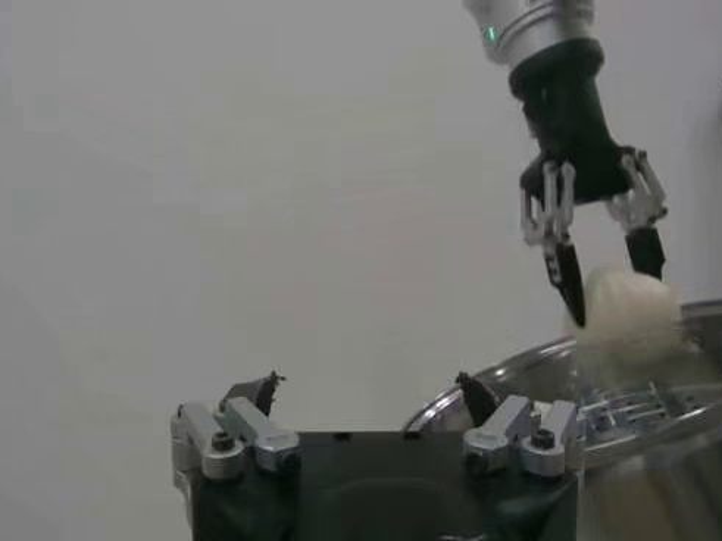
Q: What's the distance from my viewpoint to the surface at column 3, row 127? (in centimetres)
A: 61.3 cm
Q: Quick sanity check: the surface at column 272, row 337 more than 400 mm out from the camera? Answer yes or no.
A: yes
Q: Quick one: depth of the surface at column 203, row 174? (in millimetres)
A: 670 mm
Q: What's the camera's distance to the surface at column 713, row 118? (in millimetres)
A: 969 mm
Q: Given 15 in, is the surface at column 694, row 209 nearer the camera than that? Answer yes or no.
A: no
